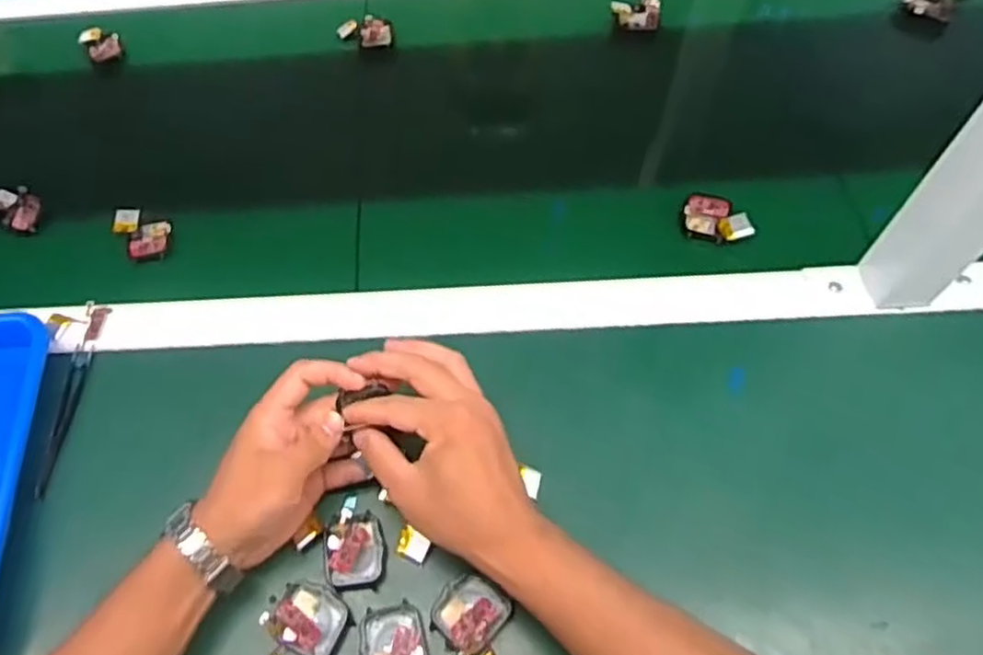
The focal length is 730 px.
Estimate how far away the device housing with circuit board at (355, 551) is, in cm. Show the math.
Opposite edges: (355, 511), (355, 590)
Real span ~ 5.1 cm
Apparent span = 590 - 511 = 79 px
Distance = focal length * real span / apparent span = 730 * 5.1 / 79 = 47.1 cm
